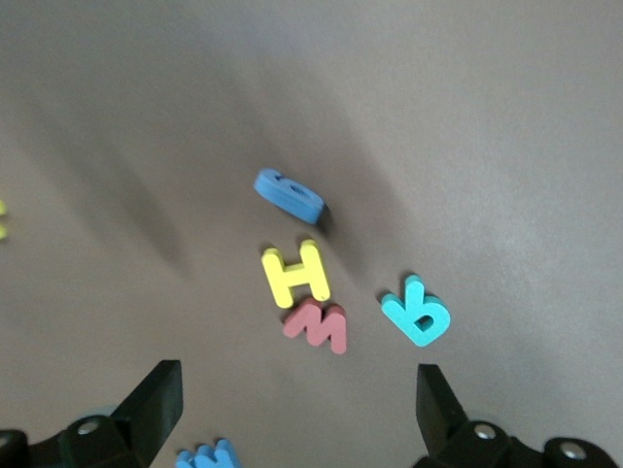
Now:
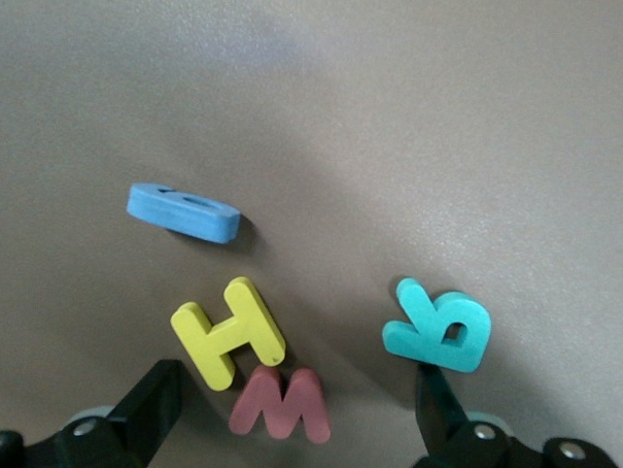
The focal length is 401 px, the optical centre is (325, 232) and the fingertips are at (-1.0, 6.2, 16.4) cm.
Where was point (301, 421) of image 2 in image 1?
[329, 338]
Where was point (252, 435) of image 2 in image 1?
[295, 339]
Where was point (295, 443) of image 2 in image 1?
[322, 351]
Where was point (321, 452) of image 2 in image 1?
[337, 359]
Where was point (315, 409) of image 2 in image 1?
[339, 332]
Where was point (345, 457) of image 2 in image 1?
[351, 366]
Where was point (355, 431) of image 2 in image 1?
[361, 352]
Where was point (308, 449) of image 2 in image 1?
[328, 356]
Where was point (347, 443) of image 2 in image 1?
[355, 357]
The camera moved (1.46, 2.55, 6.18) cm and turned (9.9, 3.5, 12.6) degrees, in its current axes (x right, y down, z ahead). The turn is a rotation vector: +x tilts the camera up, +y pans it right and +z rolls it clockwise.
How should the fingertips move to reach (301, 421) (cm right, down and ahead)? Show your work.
In image 1: (329, 338)
Lens distortion: small
With the camera's turn undone = (329, 338) rotated by (-9.9, -3.5, -12.6) degrees = (337, 415)
Disparity in x = 337 - 301 = 36 px
Pixels from centre = 337 - 325 = 12 px
Depth = (focal length * move right - pixels from centre * move ahead) / disparity = (401 * 1.46 - 12 * 6.18) / 36 = (585.46 - 74.16) / 36 = 511.3 / 36 = 14.2 cm
Right of the camera = (x - centre x) * depth / focal length = (301 - 325) * 14.2 / 401 = -0.8 cm
Down from the camera = (y - centre y) * depth / focal length = (421 - 232) * 14.2 / 401 = 6.7 cm
From the fingertips = (right, down, depth) - fingertips = (-0.8, 6.7, 14.2) - (-1.0, 6.2, 16.4) = (0.2, 0.5, -2.2) cm
Would the fingertips close on that exact spot? yes
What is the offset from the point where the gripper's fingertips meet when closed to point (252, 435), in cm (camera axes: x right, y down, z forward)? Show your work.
In image 1: (295, 339)
Lens distortion: small
With the camera's turn undone = (295, 339) rotated by (-9.9, -3.5, -12.6) degrees = (301, 425)
Disparity in x = 301 - 252 = 49 px
Pixels from centre = 301 - 325 = -24 px
Depth = (focal length * move right - pixels from centre * move ahead) / disparity = (401 * 1.46 - (-24) * 6.18) / 49 = (585.46 - (-148.32)) / 49 = 733.78 / 49 = 15.0 cm
Right of the camera = (x - centre x) * depth / focal length = (252 - 325) * 15.0 / 401 = -2.7 cm
Down from the camera = (y - centre y) * depth / focal length = (435 - 232) * 15.0 / 401 = 7.6 cm
From the fingertips = (right, down, depth) - fingertips = (-2.7, 7.6, 15.0) - (-1.0, 6.2, 16.4) = (-1.7, 1.4, -1.4) cm
Would the fingertips close on that exact spot? maybe
